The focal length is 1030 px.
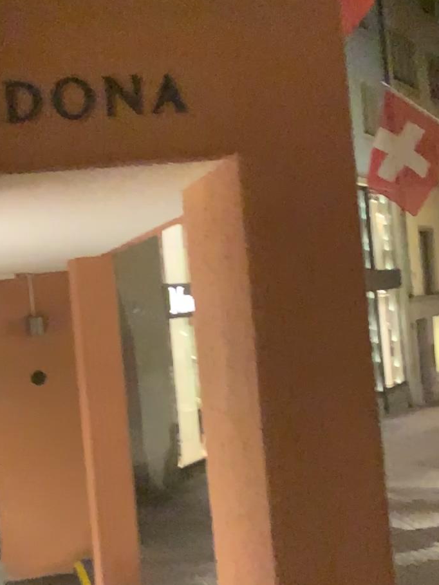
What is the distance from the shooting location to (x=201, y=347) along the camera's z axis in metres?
2.83

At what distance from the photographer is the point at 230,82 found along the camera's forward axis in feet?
7.94

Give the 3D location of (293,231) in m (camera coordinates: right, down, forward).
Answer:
(0.17, -0.14, 2.45)

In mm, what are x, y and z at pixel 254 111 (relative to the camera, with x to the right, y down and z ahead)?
(81, -428, 2430)

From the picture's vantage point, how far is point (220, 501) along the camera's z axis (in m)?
2.94

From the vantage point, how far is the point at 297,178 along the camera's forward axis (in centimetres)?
245

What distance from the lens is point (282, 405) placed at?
2439mm

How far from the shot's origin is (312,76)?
8.05ft

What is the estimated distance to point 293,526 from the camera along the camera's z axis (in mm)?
2439

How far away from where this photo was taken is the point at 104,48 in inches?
92.8

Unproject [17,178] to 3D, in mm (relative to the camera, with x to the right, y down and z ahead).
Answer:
(-479, -271, 2413)

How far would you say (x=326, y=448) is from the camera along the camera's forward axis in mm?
2445
